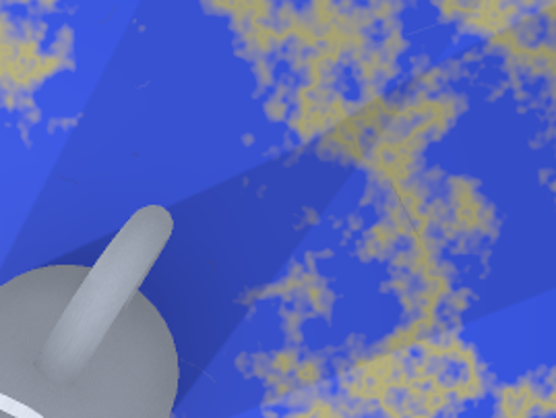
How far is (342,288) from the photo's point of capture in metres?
0.23

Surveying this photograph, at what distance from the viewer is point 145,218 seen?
165mm

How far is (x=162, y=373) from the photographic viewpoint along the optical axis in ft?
0.68

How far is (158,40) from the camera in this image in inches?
8.66

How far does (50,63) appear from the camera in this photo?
220 mm
